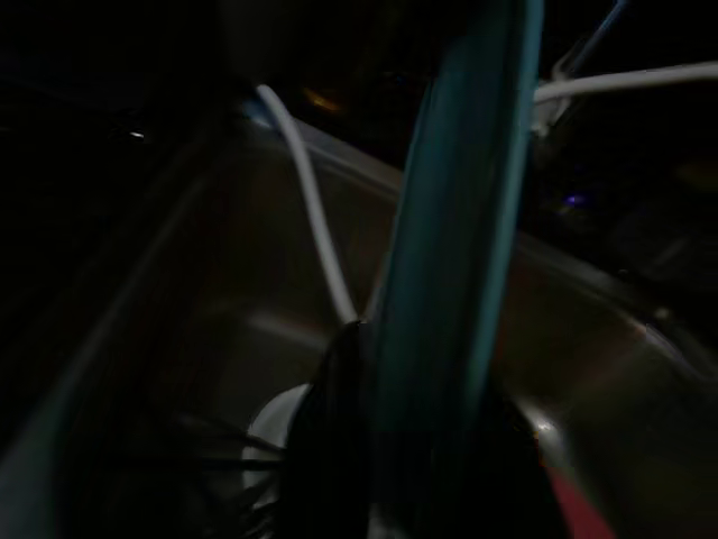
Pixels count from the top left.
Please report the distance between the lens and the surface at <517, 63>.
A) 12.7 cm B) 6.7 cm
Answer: B)
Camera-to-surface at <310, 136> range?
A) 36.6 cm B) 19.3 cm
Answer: A)
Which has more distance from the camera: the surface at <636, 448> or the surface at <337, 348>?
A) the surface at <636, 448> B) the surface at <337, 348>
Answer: A)
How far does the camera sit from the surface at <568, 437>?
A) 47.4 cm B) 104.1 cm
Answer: A)
